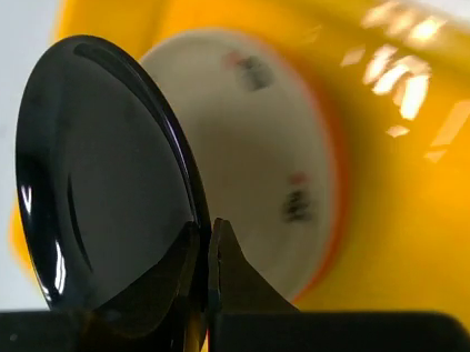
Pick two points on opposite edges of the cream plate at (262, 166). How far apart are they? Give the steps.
Real span ≈ 13.6 cm
Opposite edges: (205, 29), (317, 274)
Span in pixels = sqrt((317 - 205)^2 + (274 - 29)^2) = 269 px
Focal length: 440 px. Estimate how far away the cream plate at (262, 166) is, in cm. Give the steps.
Depth = focal length * real span / span in pixels = 440 * 13.6 / 269 = 22.2 cm
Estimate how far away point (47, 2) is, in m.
0.38
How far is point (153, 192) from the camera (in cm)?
15.7
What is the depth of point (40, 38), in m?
0.39
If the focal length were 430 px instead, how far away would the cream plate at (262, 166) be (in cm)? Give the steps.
Depth = focal length * real span / span in pixels = 430 * 13.6 / 269 = 21.7 cm
